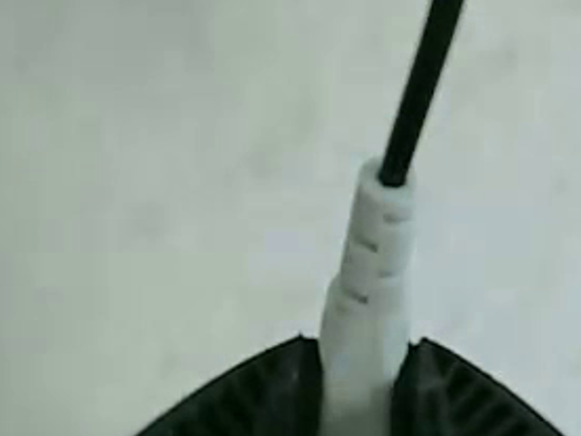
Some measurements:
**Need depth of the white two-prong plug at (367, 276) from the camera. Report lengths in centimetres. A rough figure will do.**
12 centimetres

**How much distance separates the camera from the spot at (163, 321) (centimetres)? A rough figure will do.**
24 centimetres

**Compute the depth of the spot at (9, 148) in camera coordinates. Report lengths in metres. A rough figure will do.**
0.24 metres

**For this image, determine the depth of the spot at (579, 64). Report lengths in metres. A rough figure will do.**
0.23 metres

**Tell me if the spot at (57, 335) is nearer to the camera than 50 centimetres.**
yes

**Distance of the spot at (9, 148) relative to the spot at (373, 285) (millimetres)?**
144 millimetres

